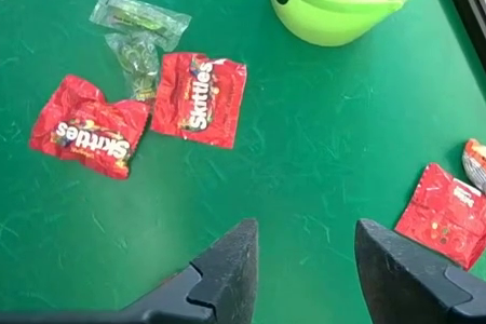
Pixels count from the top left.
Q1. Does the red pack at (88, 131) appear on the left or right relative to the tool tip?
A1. It's left for the red pack at (88, 131).

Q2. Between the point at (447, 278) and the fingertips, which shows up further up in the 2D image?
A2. The fingertips are further up in the 2D image.

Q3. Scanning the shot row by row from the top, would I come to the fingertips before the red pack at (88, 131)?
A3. No.

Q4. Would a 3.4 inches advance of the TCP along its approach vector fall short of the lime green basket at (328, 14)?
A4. Yes

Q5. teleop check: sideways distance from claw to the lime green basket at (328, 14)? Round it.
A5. For the lime green basket at (328, 14): 1 inch to the right.

